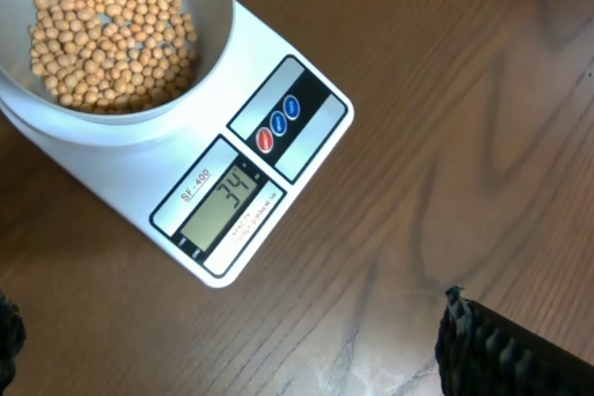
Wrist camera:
**width of the display? Measure in centimeters. No need to be exact. Answer in a sentence.**
I'd put it at 2 centimeters.

**Before I go further, how long is the display? Measure in centimeters. No need to be exact. Answer in a sentence.**
It's 5 centimeters long.

**Please tell me the depth of the display as seen from the camera. Measure in centimeters. No need to be exact. Answer in a sentence.**
Its depth is about 27 centimeters.

**Please estimate how far the white scale seen at [207, 176] lies from the display seen at [234, 188]. Measure in centimeters. No need to be exact. Tell me briefly.**
Looks like 2 centimeters.

